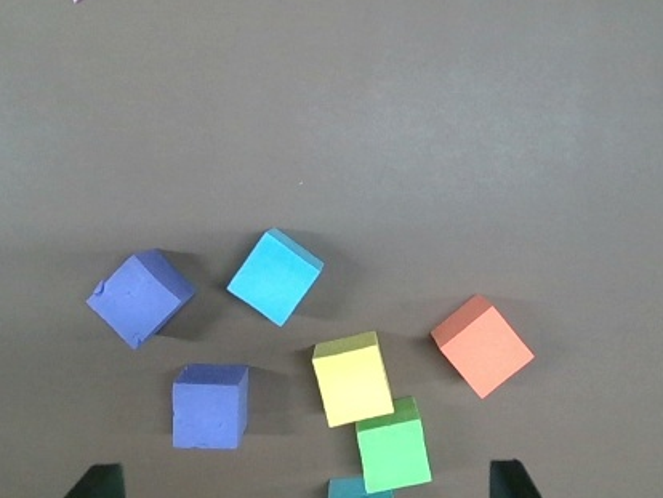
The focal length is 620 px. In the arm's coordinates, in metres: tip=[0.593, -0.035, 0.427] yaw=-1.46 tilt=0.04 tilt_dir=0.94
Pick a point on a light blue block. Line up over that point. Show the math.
Light blue block: pixel (276, 274)
Spot straight below the gripper: (348, 267)
Offset right in the image ≈ -0.060 m
Offset up in the image ≈ 0.003 m
Image right, in the arm's axes = (cos(yaw), sin(yaw)) = (cos(-1.46), sin(-1.46)) = (0.111, -0.994)
Image up, in the arm's axes = (-sin(yaw), cos(yaw)) = (0.994, 0.111)
Move = offset right × image right + offset up × image up = -0.060 × (0.111, -0.994) + 0.003 × (0.994, 0.111) = (-0.004, 0.060) m
Target = tip + move = (0.593, -0.035) + (-0.004, 0.060) = (0.589, 0.025) m
Distance to move = √((-0.004)² + 0.060²) = 0.060 m
Lined up before the move (within 0.02 m)? 0.060 ≥ 0.02, so no
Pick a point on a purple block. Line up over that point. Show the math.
Purple block: pixel (141, 297)
Spot straight below the gripper: (348, 267)
Offset right in the image ≈ -0.175 m
Offset up in the image ≈ -0.015 m
Image right, in the arm's axes = (cos(yaw), sin(yaw)) = (cos(-1.46), sin(-1.46)) = (0.111, -0.994)
Image up, in the arm's axes = (-sin(yaw), cos(yaw)) = (0.994, 0.111)
Move = offset right × image right + offset up × image up = -0.175 × (0.111, -0.994) + (-0.015) × (0.994, 0.111) = (-0.034, 0.172) m
Target = tip + move = (0.593, -0.035) + (-0.034, 0.172) = (0.559, 0.137) m
Distance to move = √((-0.034)² + 0.172²) = 0.175 m
Lined up before the move (within 0.02 m)? 0.175 ≥ 0.02, so no
